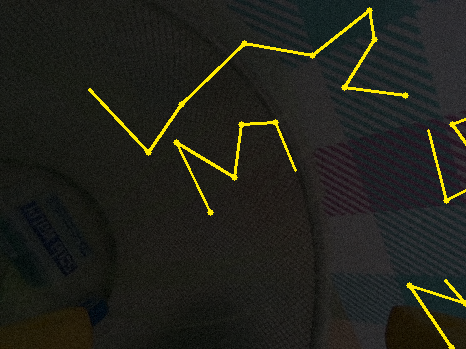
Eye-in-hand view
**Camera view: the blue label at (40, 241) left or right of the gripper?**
left

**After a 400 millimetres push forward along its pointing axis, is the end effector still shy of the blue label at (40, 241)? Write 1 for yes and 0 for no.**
0

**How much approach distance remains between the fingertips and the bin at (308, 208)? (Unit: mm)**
roughly 129 millimetres

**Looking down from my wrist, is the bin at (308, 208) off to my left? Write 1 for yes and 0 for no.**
0

